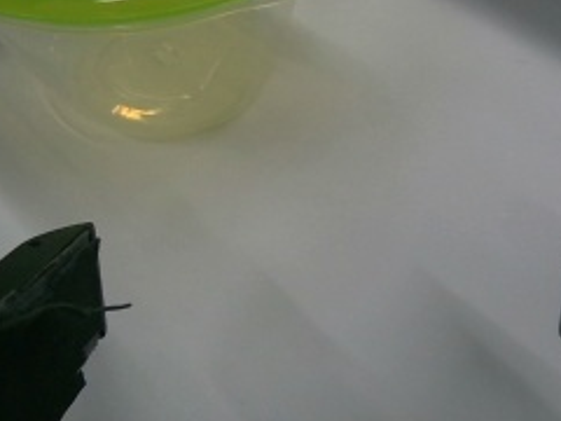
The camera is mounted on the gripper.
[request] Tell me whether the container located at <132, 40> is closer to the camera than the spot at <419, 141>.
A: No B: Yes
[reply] A: No
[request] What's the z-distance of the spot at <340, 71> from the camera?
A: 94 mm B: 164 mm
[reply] B: 164 mm
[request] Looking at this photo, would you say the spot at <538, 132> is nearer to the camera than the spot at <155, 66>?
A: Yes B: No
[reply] A: Yes
